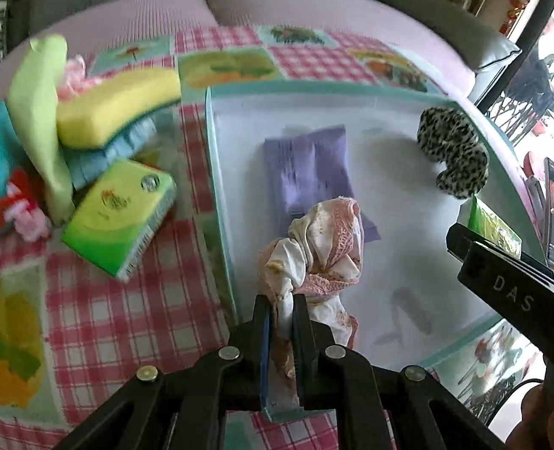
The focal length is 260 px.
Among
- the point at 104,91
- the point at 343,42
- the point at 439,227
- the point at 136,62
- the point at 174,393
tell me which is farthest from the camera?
the point at 343,42

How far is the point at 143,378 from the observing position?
0.060 metres

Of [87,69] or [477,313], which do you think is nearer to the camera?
[477,313]

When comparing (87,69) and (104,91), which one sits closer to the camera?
(104,91)

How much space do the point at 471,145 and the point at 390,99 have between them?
108 mm

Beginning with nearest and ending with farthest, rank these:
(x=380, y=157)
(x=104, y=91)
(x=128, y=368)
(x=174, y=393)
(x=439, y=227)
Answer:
(x=174, y=393)
(x=128, y=368)
(x=104, y=91)
(x=439, y=227)
(x=380, y=157)

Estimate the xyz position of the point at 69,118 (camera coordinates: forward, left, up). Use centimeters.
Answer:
(11.9, 13.3, 7.0)

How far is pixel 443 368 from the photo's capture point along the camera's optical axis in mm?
136

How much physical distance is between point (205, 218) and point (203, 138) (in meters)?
0.075

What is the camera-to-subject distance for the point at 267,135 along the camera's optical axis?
20.6 cm

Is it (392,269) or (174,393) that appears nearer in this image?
(174,393)

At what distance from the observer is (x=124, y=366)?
0.118 m

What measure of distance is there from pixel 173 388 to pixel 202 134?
0.190 m

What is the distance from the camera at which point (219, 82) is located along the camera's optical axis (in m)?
0.244

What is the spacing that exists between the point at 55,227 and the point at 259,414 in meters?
0.194

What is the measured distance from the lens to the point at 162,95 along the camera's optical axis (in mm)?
167

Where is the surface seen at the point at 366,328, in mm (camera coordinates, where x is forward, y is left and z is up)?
(146, -56, -63)

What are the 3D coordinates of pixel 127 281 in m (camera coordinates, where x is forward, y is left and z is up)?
(0.142, 0.093, -0.035)

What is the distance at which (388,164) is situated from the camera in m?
0.210

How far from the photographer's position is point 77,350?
114 millimetres

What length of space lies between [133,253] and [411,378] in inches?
5.32

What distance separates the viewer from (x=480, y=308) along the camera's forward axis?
0.160m

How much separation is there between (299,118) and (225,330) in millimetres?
182
